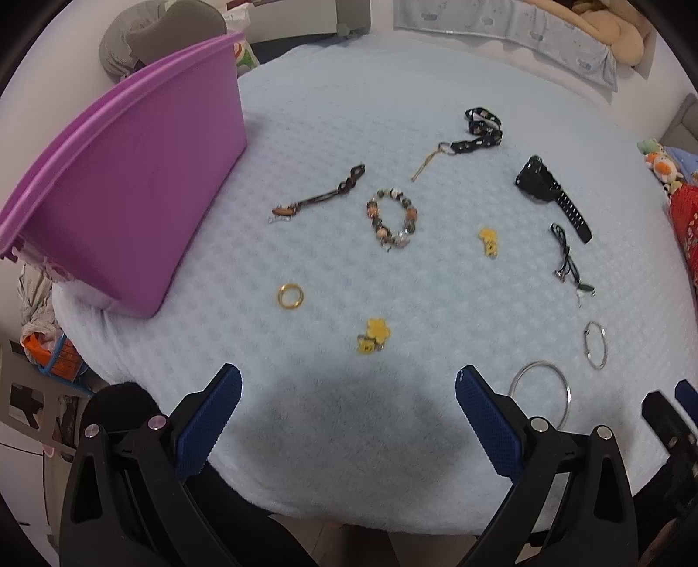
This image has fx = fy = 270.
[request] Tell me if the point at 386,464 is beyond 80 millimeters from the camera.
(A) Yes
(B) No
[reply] A
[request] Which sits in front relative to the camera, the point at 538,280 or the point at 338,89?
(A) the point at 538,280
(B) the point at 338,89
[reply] A
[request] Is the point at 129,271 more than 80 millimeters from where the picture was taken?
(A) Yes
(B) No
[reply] A
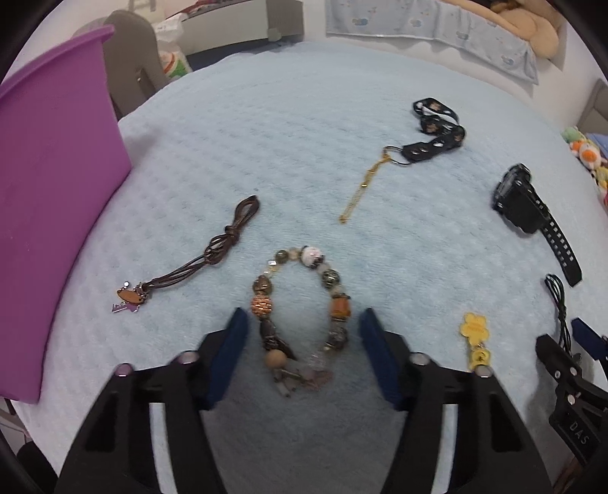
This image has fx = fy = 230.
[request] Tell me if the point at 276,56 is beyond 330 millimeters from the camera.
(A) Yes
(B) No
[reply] A
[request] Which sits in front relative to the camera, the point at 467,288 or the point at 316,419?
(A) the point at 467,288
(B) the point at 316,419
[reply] B
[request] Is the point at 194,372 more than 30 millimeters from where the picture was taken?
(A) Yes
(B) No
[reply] A
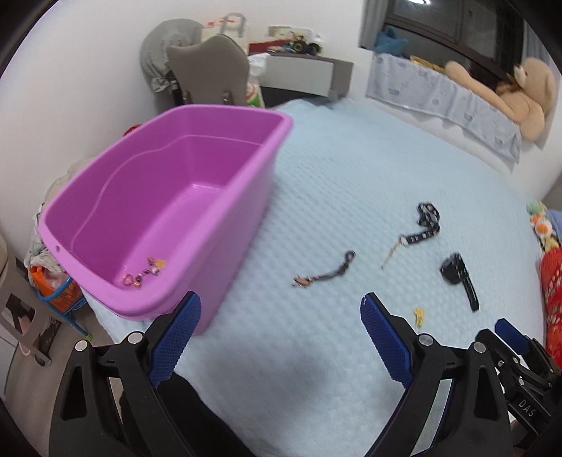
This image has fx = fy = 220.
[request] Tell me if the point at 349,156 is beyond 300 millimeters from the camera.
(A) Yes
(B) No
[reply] A
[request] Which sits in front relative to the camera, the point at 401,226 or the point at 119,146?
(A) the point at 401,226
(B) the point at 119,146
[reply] B
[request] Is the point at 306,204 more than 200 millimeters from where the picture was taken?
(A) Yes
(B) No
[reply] A
